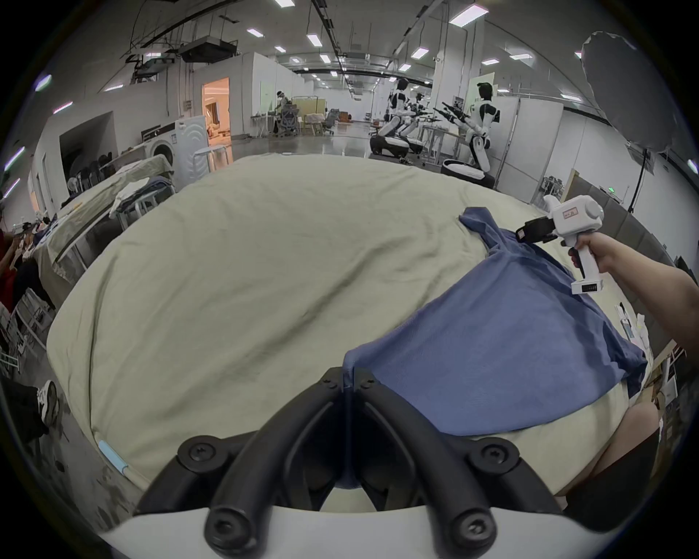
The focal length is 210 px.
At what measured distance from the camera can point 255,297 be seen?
8.77 inches

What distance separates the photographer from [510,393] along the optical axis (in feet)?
0.46

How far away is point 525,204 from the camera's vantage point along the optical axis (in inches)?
32.96

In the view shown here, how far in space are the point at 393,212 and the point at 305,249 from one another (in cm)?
22.6

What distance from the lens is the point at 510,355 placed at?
0.17m

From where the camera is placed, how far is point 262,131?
17.152ft

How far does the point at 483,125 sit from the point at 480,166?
1.888 ft

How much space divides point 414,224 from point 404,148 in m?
3.67

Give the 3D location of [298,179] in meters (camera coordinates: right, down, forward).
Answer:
(-0.154, -0.303, 0.560)

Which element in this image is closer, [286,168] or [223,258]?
[223,258]

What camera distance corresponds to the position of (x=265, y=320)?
0.663 feet

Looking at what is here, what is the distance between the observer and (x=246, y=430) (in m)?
0.12

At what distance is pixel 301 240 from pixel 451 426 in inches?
12.03

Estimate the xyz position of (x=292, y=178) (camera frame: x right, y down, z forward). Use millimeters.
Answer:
(-172, -306, 560)

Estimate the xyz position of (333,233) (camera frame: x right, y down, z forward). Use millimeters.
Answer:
(-27, -77, 335)

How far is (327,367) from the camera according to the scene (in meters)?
0.17

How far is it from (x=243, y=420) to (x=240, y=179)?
67.1 centimetres

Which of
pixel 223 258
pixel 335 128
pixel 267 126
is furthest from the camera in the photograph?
pixel 335 128

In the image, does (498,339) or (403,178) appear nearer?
(498,339)

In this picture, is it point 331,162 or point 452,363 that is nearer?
point 452,363

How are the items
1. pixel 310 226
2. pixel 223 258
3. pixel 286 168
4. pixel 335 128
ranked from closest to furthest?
pixel 223 258 < pixel 310 226 < pixel 286 168 < pixel 335 128

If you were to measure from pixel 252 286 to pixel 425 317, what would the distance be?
8.08 inches

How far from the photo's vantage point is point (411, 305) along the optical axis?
23.7cm
